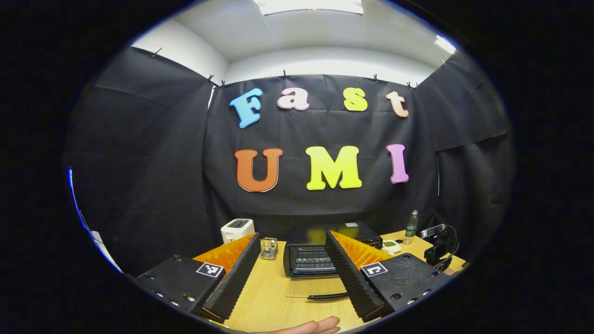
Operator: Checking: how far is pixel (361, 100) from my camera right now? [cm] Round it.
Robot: about 88 cm
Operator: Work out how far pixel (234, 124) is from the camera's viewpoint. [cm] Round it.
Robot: about 92 cm
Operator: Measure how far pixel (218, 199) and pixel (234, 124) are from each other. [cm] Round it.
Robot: about 59 cm
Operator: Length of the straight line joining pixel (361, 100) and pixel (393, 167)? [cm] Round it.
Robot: about 58 cm
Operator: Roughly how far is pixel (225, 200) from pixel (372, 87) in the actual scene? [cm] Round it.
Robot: about 139 cm
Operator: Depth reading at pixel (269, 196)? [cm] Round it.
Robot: about 82 cm
